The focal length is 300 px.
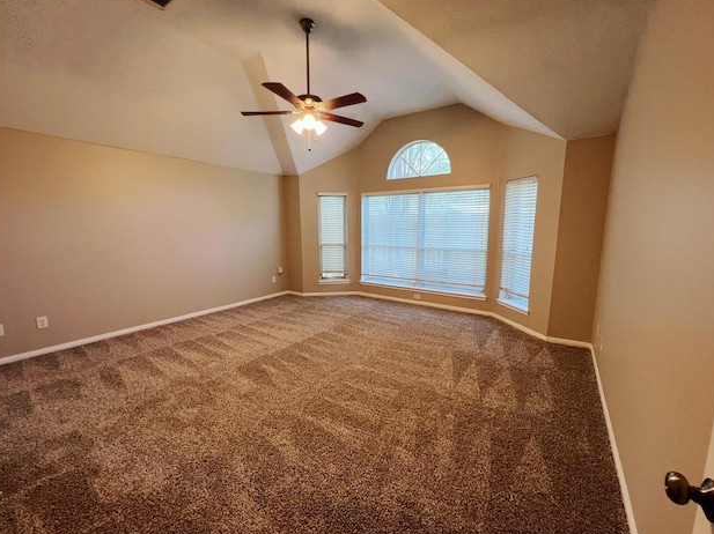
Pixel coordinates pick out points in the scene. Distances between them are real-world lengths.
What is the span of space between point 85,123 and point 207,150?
4.61 ft

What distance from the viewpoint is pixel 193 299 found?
4762 mm

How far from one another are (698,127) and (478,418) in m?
2.02

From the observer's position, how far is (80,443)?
2.02 m

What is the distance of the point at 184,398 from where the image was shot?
8.31 feet

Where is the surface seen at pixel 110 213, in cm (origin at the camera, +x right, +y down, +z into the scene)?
(-307, -67, 379)

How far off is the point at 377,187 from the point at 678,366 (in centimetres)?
494

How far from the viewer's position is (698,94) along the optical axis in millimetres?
1049

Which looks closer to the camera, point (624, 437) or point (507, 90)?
point (624, 437)

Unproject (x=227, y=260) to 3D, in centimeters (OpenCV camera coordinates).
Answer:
(-221, -11, 517)

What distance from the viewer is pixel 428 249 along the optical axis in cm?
524

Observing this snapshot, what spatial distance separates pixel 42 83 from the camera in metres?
2.85

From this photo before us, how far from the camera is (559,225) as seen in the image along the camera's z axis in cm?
344

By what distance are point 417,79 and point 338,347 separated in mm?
3426

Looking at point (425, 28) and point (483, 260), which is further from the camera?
point (483, 260)

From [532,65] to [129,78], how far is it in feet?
12.6

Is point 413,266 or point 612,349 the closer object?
point 612,349

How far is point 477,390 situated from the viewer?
2607mm

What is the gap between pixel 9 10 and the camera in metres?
2.30

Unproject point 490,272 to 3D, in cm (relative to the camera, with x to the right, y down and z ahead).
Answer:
(207, 8, 465)

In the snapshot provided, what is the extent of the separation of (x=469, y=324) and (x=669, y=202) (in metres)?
3.20

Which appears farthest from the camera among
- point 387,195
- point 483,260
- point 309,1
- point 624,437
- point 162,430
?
point 387,195

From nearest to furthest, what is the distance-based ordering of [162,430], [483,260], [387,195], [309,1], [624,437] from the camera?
[624,437], [162,430], [309,1], [483,260], [387,195]
